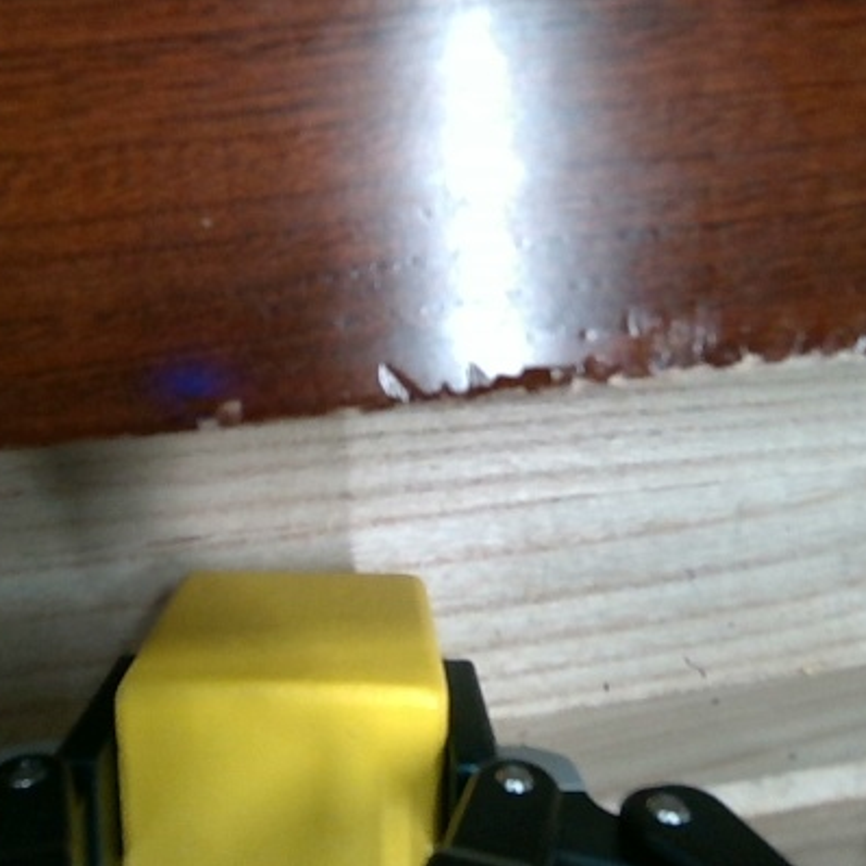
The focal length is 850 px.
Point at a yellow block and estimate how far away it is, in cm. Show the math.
Location: (286, 695)
Edges: (120, 745), (442, 745)
Size in the image = 442 - 120 = 322 px
Physical size ≈ 4.8 cm
Distance from the camera = focal length * physical size / size in the image = 850 * 4.8 / 322 = 12.7 cm
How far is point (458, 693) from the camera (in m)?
0.14
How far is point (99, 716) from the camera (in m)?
0.13
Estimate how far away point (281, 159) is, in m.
0.11
